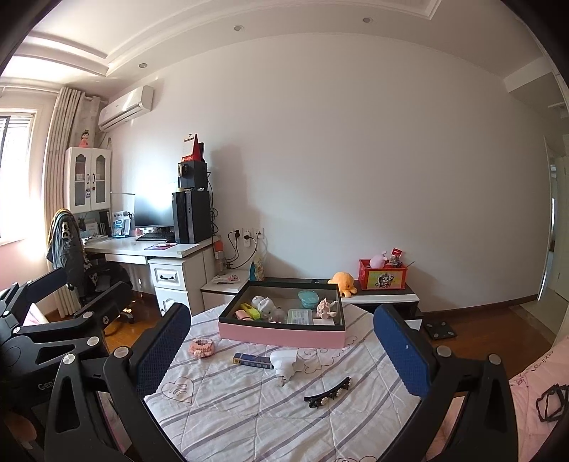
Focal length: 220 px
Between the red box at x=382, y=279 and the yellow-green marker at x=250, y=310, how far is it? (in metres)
Approx. 1.15 metres.
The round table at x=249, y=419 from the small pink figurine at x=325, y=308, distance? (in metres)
Approx. 0.32 metres.
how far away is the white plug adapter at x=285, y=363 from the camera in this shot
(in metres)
Approx. 0.35 metres.
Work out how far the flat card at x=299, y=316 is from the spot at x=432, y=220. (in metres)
Approx. 1.55 metres.
